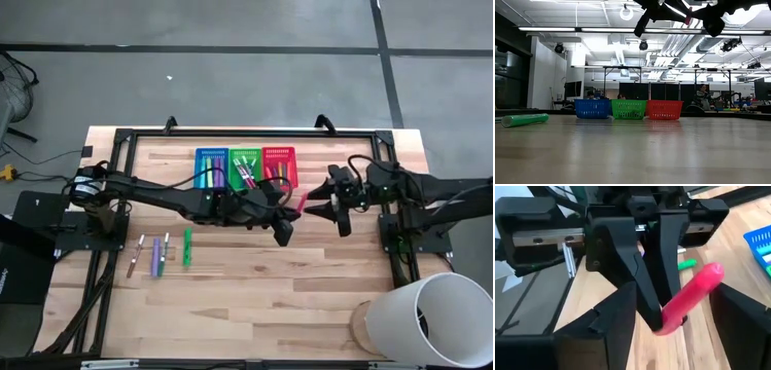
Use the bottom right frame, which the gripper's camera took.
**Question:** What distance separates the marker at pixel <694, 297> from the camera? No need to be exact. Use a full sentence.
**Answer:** The marker at pixel <694, 297> lies at roughly 4 in from the camera.

